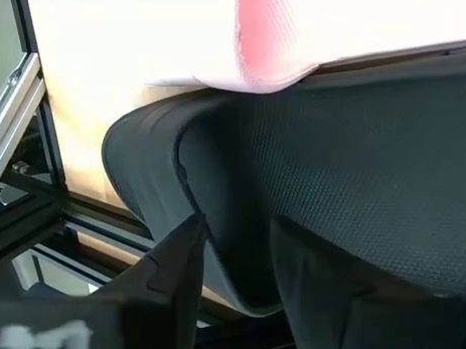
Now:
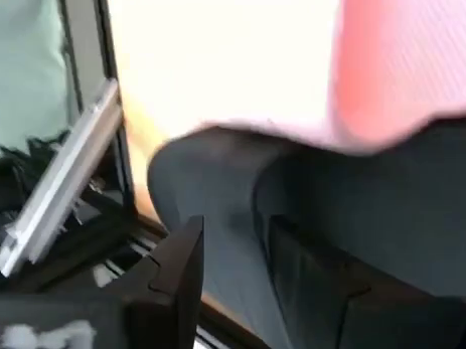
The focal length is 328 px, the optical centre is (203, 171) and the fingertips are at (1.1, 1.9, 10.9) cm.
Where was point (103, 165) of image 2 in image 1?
[24, 146]
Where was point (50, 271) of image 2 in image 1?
out of view
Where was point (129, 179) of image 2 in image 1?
[57, 156]
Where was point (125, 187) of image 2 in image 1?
[53, 165]
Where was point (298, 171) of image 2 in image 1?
[223, 128]
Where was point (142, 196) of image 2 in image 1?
[73, 172]
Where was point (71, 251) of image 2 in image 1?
out of view
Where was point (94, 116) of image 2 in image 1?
[12, 91]
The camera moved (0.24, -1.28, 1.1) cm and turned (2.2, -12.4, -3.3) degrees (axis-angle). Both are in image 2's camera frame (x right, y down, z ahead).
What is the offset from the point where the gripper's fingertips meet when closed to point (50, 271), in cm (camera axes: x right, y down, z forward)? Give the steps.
Match in image 1: out of view, so can't triangulate
Estimated depth: about 22.9 cm
Right of the camera = (x - centre x) * depth / focal length = (50 - 203) * 22.9 / 328 = -10.7 cm
Down from the camera = (y - centre y) * depth / focal length = (271 - 171) * 22.9 / 328 = 7.0 cm
From the fingertips = (right, down, depth) - fingertips = (-10.7, 7.0, 22.9) - (1.1, 1.9, 10.9) = (-11.8, 5.1, 12.0) cm
Between the fingers? no
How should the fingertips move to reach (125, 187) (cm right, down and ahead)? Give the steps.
Match in image 1: (53, 165)
Lens distortion: small
With the camera's turn undone = (53, 165) rotated by (-2.2, 12.4, 3.3) degrees = (132, 172)
Shift in y = 172 - 187 = -15 px
Pixels from centre = 172 - 171 = 1 px
Depth = (focal length * move down - pixels from centre * move ahead) / shift = (328 * (-1.28) - 1 * 1.1) / (-15) = (-419.84 - 1.1) / (-15) = -420.94 / (-15) = 28.1 cm
Right of the camera = (x - centre x) * depth / focal length = (125 - 203) * 28.1 / 328 = -6.7 cm
Down from the camera = (y - centre y) * depth / focal length = (187 - 171) * 28.1 / 328 = 1.4 cm
From the fingertips = (right, down, depth) - fingertips = (-6.7, 1.4, 28.1) - (1.1, 1.9, 10.9) = (-7.8, -0.5, 17.2) cm
Between the fingers? no
